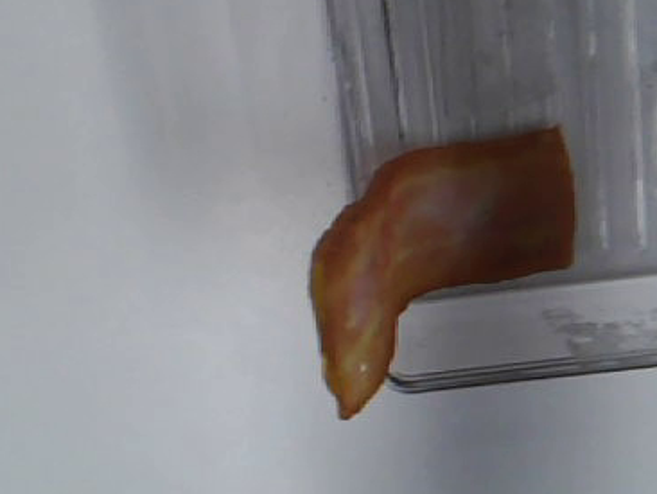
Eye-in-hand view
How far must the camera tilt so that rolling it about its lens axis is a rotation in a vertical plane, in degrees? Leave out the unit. 77
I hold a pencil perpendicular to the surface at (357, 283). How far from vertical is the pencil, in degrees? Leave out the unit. 69
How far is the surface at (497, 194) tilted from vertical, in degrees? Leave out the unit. 88
